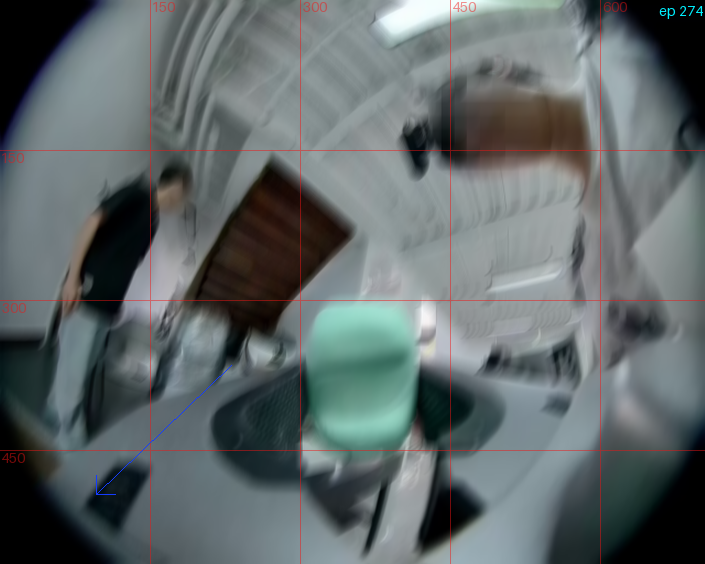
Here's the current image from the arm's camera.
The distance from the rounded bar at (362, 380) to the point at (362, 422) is 2 centimeters.
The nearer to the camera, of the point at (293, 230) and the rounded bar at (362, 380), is the rounded bar at (362, 380).
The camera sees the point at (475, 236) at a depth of 169 centimeters.
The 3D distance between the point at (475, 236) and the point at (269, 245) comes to 251 centimeters.
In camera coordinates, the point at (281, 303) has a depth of 243 centimeters.
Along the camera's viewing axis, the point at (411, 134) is 23 centimeters out.
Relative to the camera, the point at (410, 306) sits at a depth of 221 centimeters.
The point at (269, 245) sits 195 centimeters from the camera.
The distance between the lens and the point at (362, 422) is 7 centimeters.
